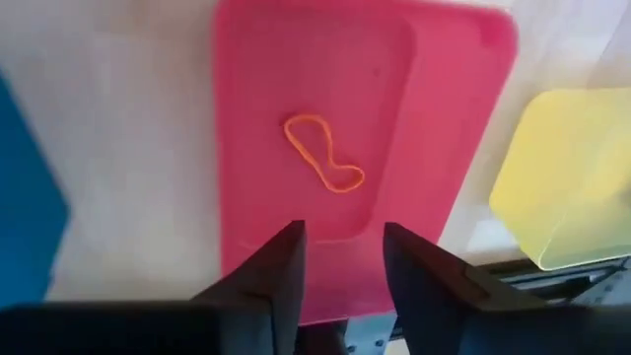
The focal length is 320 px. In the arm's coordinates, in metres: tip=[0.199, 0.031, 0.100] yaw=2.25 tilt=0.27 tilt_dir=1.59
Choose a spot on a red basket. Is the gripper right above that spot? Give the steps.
Red basket: at (296, 89)
Spot straight below the gripper: (296, 125)
Offset right in the picture: about 0.001 m
Offset up in the picture: about 0.022 m
Picture right, in the arm's axes = (cos(yaw), sin(yaw)) = (cos(2.25), sin(2.25)) = (-0.628, 0.778)
Picture up, in the arm's axes = (-sin(yaw), cos(yaw)) = (-0.778, -0.628)
Move = offset right * picture right + offset up * picture up = 0.001 * (-0.628, 0.778) + 0.022 * (-0.778, -0.628) = (-0.018, -0.013) m
Goal = tip + move = (0.199, 0.031) + (-0.018, -0.013) = (0.181, 0.018) m
Distance to move = sqrt((-0.018)^2 + (-0.013)^2) = 0.022 m
Lined up (within 0.02 m)? 0.022 >= 0.02, so no
